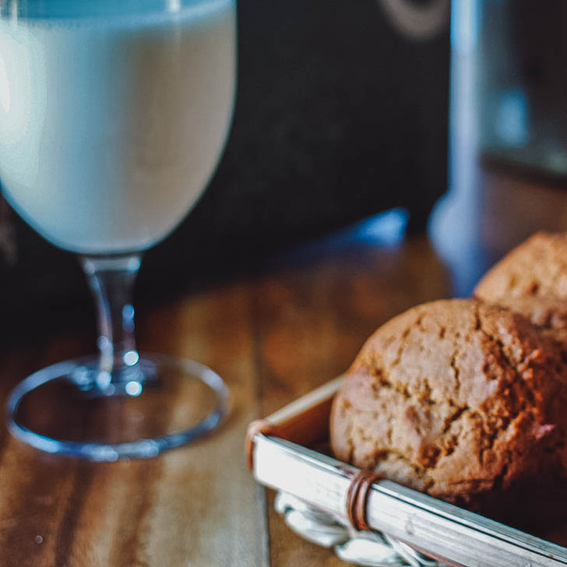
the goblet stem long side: 1.7 inches
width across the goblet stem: 0.5 inches
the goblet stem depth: 20.2 inches
